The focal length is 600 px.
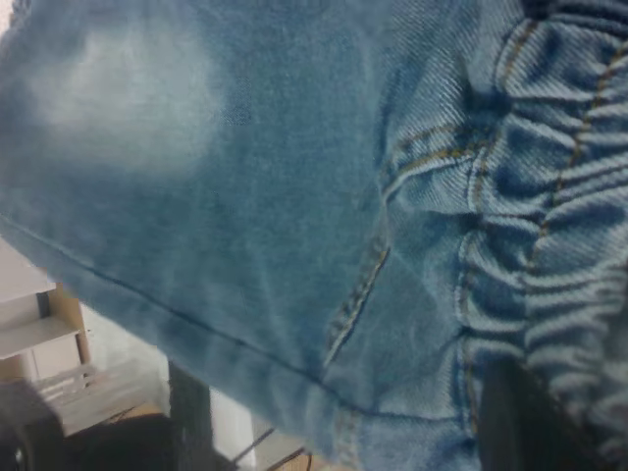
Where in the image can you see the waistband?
(559, 196)

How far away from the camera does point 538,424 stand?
0.097 m

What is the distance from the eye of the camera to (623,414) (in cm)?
10.2
